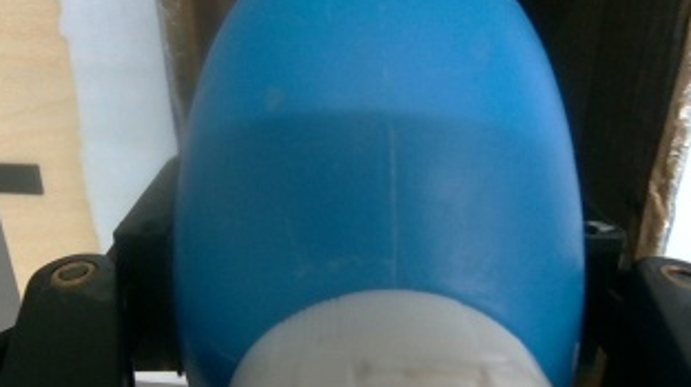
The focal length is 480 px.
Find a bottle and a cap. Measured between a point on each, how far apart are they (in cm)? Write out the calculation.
Bottle: at (382, 158), depth: about 6.3 cm
Cap: at (386, 357), depth: about 5.1 cm
Gap in the image plane: about 2.1 cm
Depth gap = 6.3 - 5.1 = 1.2 cm
Total distance = sqrt(gap in the image plane^2 + depth gap^2) = sqrt(2.1^2 + 1.2^2) = 2.4 cm
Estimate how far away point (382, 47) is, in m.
0.068
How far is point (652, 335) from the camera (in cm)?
6.2
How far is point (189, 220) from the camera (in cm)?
7.0
